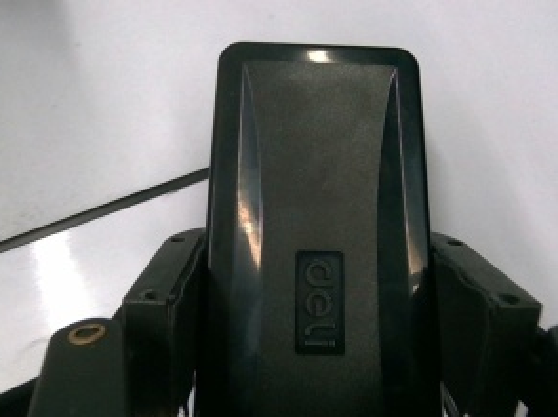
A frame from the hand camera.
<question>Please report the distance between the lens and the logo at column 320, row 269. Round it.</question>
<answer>8cm.</answer>
